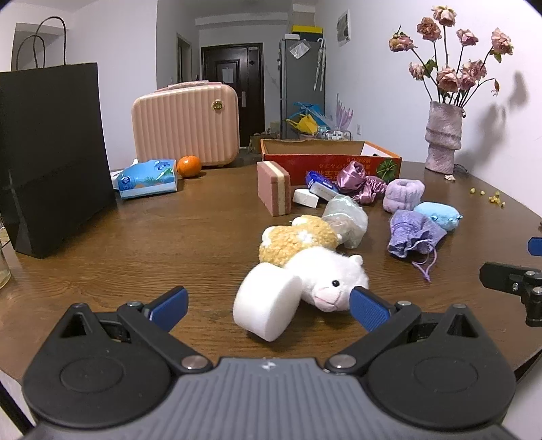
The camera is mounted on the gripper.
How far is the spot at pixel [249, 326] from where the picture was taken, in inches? Roughly 7.2in.
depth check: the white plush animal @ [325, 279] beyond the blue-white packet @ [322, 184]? No
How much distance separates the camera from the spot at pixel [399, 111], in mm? The spot at pixel [399, 111] sits about 1284mm away.
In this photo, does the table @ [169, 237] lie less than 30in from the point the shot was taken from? Yes
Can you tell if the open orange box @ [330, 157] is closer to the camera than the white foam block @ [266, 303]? No
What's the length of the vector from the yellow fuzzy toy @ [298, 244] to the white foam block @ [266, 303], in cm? Roughly 8.0cm in a straight line.
